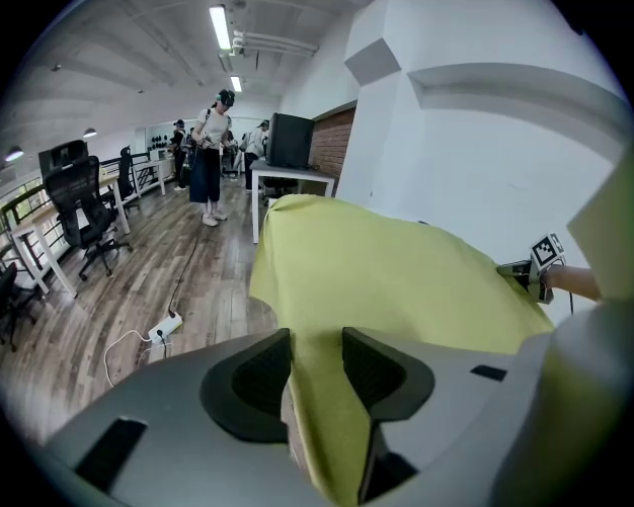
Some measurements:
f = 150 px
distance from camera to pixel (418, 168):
0.715 m
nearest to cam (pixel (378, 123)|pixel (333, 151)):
pixel (378, 123)
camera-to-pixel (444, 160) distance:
0.568 m
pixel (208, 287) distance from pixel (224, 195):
2.724 m
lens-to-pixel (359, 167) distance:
0.921 m
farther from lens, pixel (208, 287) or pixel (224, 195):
pixel (224, 195)
